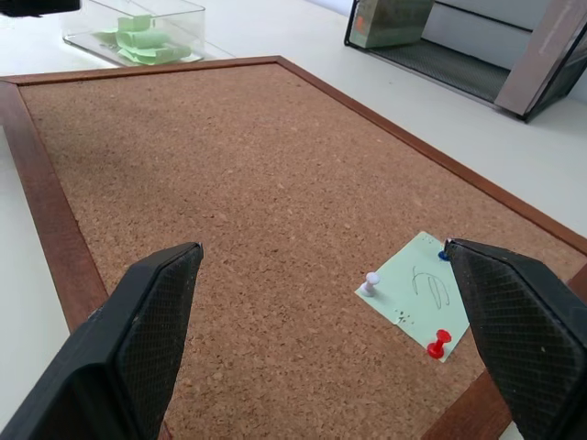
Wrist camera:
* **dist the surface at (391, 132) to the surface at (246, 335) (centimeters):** 23.6
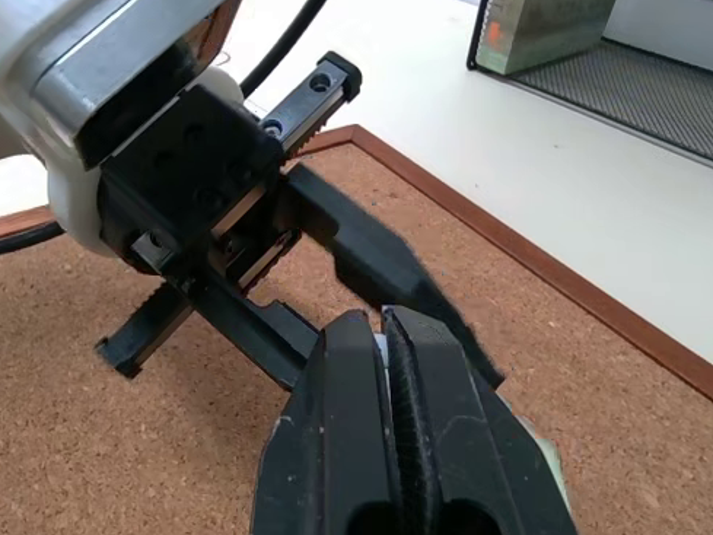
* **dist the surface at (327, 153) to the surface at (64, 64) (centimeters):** 28.1
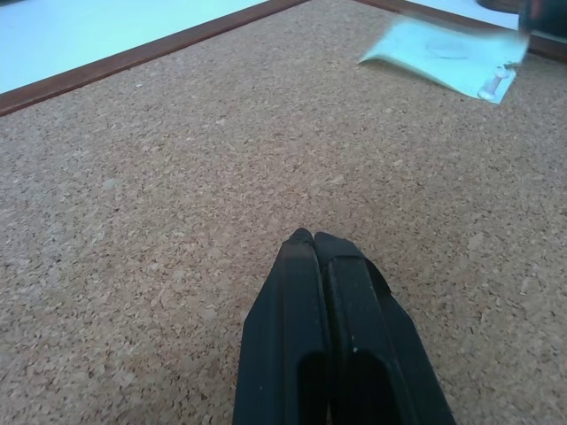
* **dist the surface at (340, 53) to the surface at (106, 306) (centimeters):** 16.9
